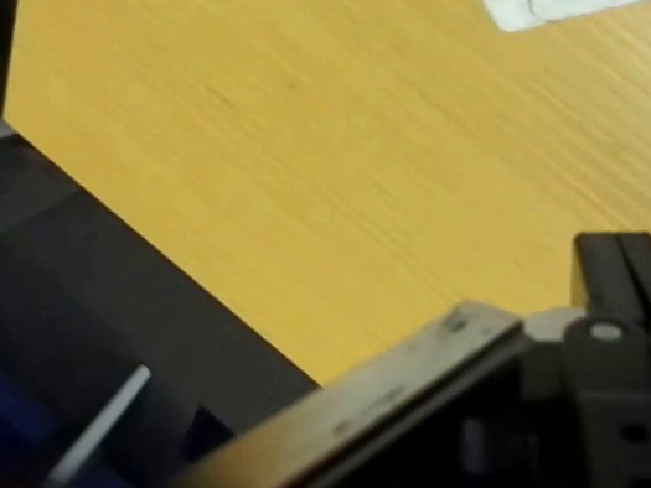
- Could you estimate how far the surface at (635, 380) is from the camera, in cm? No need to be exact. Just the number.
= 11
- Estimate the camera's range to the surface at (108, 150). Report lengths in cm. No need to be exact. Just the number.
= 41
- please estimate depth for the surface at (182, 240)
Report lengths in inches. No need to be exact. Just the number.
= 16
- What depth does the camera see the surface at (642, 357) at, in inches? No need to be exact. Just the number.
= 5
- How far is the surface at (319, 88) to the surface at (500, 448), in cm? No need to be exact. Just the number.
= 22
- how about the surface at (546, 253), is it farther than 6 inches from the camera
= Yep
